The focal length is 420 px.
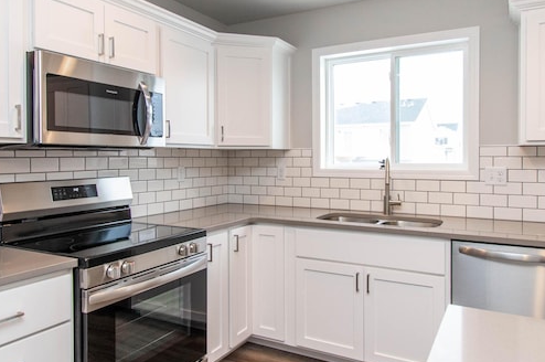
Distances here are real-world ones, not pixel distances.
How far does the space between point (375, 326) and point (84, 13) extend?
7.46ft

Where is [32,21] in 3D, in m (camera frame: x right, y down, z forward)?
(-1.01, -0.67, 1.76)

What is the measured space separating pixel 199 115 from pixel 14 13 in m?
1.25

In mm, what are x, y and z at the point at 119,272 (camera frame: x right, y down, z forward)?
(-636, 377, 1780)

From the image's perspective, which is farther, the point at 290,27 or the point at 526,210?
the point at 290,27

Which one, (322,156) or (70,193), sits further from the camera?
(322,156)

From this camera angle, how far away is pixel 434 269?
7.57 feet

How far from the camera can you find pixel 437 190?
2838mm

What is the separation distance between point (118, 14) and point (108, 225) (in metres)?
1.14

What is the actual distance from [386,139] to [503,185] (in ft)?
2.73

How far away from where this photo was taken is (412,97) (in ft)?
9.90

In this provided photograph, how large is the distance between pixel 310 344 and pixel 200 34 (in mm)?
2127

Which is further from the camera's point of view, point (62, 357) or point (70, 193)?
point (70, 193)

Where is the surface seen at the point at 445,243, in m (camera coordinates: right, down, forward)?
(0.92, 0.33, 2.28)

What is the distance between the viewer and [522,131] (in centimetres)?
233

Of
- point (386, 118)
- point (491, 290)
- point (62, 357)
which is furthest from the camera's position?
point (386, 118)

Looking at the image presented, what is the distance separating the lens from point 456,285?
7.42 feet

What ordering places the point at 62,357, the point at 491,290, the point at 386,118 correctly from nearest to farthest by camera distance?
the point at 62,357 < the point at 491,290 < the point at 386,118

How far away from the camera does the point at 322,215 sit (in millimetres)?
2917

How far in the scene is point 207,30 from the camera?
2.81 m

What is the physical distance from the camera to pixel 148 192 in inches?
111

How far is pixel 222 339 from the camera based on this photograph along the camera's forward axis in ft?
8.54

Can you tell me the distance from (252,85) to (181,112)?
0.65 m
